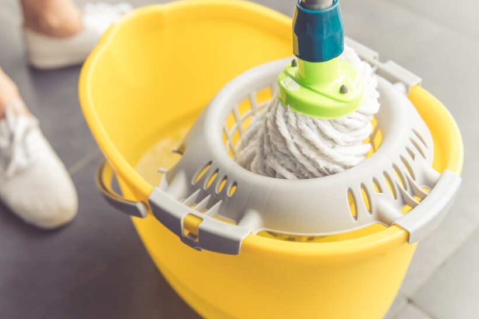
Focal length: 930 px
[INFO] point-to-point distance the gray plastic clip located at 207,226–the gray wringer basket located at 312,196 (cm): 9.4
[INFO] length estimate for the gray plastic clip located at 207,226 (cm): 8.8
